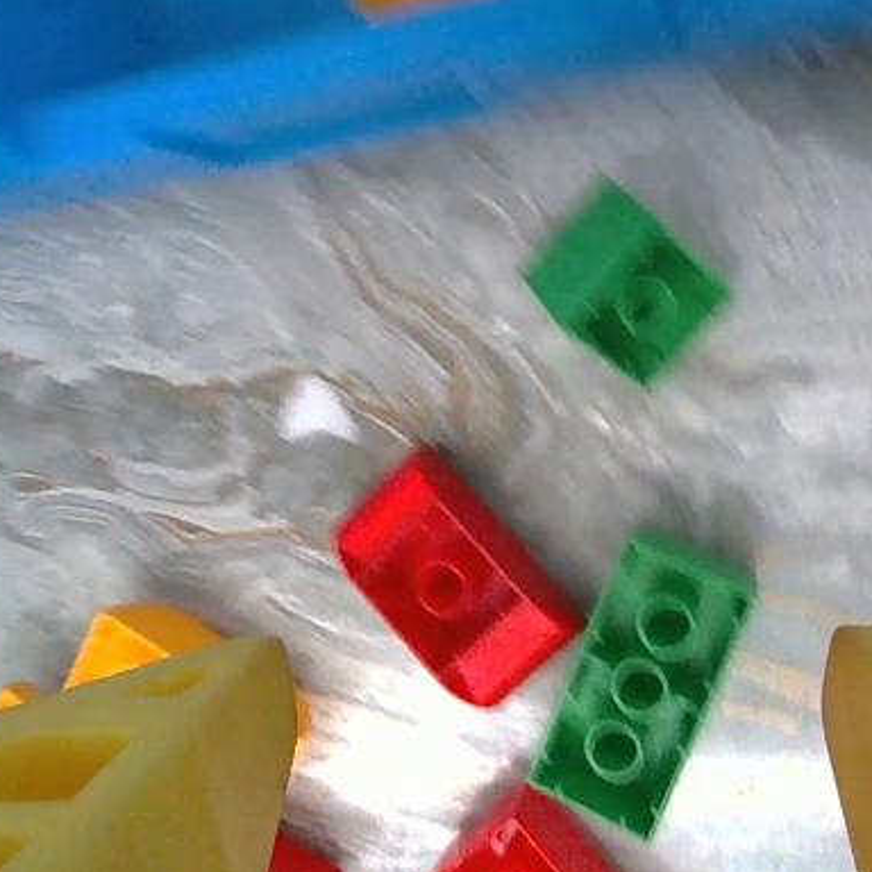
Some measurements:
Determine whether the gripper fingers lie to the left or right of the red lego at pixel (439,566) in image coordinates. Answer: right
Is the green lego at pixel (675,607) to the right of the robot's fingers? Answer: yes
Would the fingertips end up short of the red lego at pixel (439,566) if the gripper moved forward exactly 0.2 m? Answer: no
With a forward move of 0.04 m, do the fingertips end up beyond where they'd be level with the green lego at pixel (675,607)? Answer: no
